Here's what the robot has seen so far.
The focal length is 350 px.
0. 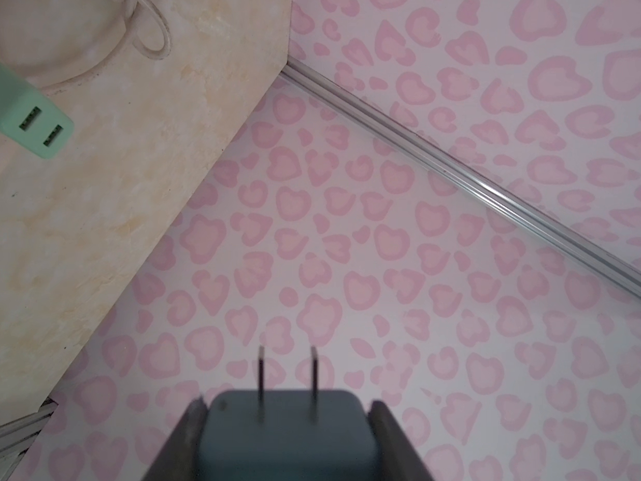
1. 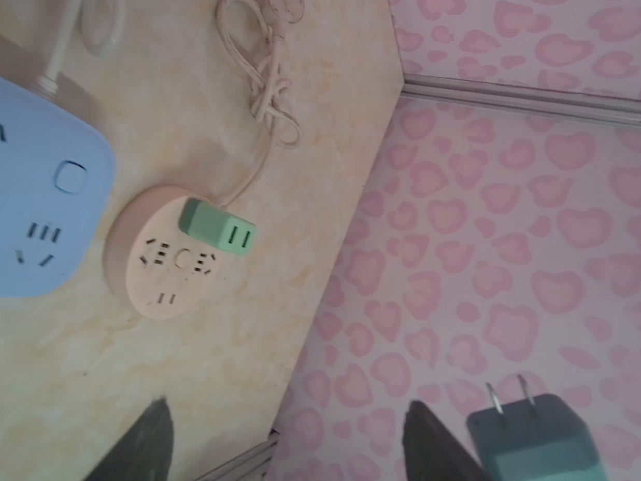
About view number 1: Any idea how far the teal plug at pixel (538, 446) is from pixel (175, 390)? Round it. about 34cm
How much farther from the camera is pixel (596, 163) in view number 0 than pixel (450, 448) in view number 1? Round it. 50cm
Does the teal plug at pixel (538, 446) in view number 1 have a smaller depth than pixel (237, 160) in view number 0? yep
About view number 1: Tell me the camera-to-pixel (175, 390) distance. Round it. about 37cm
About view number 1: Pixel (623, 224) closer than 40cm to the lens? nope
